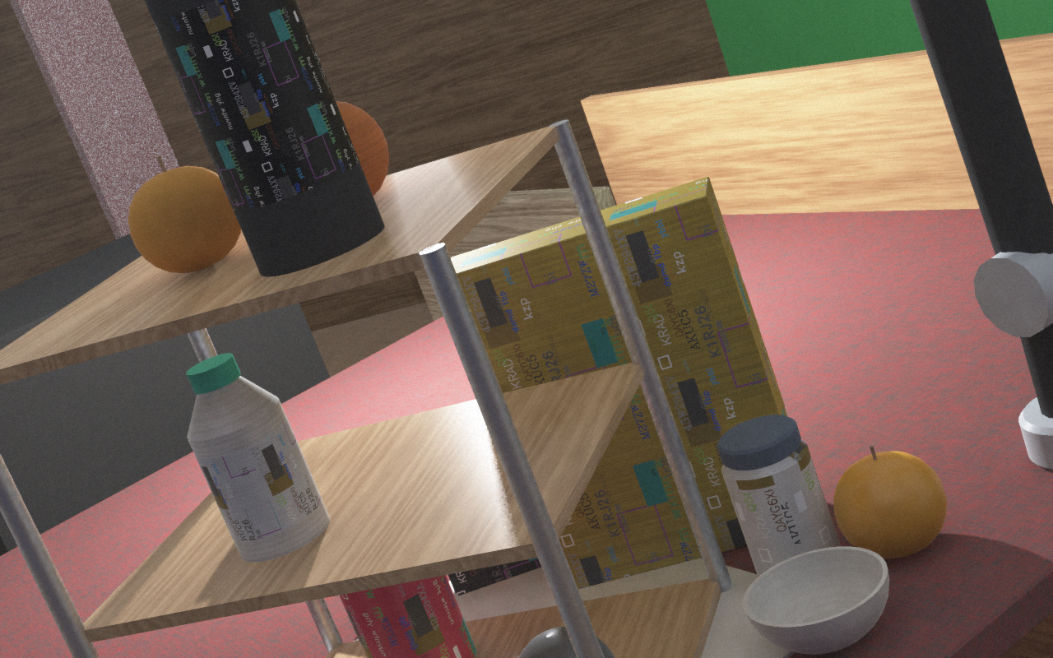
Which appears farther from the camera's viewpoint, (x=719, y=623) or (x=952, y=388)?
(x=952, y=388)

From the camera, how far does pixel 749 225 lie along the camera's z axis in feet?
6.498

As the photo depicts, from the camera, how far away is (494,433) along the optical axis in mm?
814

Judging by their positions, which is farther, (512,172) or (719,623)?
(719,623)

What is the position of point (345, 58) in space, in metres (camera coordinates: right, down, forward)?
(-0.531, -0.795, 4.597)

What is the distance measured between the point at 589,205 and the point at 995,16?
1693 millimetres

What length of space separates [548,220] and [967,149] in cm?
223.8

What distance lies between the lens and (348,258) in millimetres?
842

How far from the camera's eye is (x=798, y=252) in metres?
1.799

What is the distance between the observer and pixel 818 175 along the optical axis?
6.219 feet

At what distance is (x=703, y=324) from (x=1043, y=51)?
26.00 inches

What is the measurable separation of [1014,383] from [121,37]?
7.045 ft

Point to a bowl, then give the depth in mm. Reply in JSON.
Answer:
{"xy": [818, 598], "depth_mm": 1027}

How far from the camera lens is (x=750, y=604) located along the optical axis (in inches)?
39.56

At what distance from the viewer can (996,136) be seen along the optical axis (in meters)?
1.036

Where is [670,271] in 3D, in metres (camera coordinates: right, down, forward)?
(0.100, -0.040, 1.091)

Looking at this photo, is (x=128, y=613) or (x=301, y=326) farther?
(x=301, y=326)

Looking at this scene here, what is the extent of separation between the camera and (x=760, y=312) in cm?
164.9
